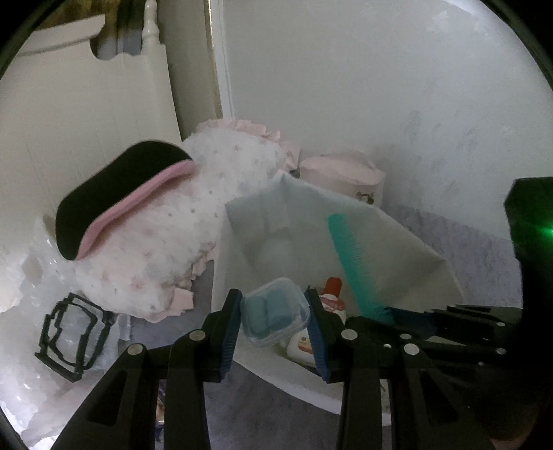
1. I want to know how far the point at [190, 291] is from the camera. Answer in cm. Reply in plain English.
Roughly 32.0 cm from the viewpoint.
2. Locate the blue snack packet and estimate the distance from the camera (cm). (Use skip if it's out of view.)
skip
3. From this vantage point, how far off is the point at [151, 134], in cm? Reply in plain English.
It's 51.7 cm away.
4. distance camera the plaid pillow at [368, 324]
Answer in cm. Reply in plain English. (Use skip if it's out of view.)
skip
